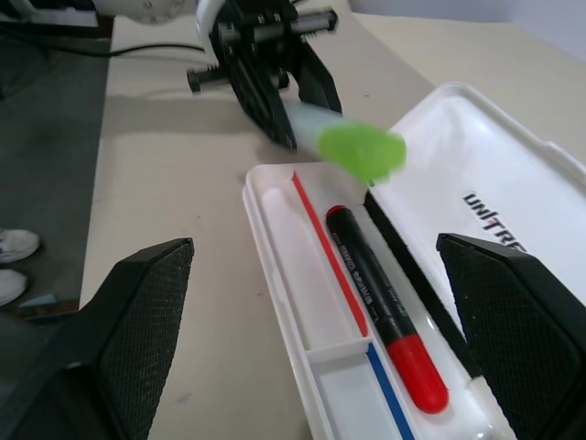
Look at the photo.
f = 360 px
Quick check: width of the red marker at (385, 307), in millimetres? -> 18 millimetres
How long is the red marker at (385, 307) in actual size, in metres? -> 0.13 metres
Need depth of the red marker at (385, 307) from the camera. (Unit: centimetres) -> 20 centimetres
